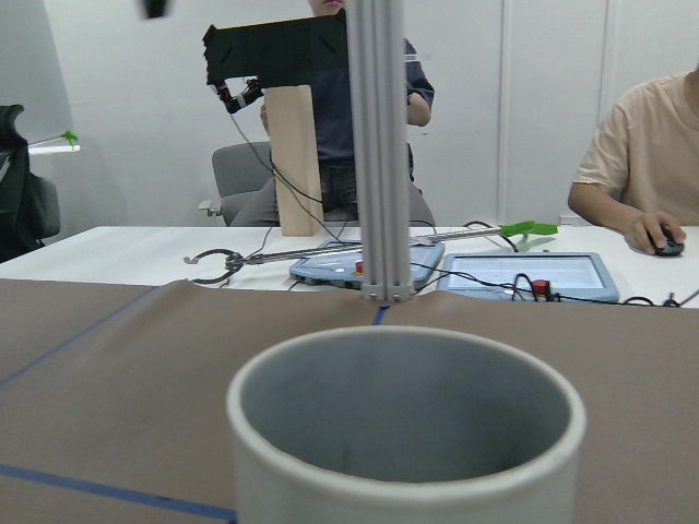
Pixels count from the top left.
* **the point at (134, 253)/the point at (642, 240) closer to camera:** point at (642, 240)
* **the point at (19, 420) distance from viewpoint (m):** 0.5
* **lens-to-point at (481, 198) distance (m):** 2.5
* **the point at (488, 190) camera distance (m):** 2.5
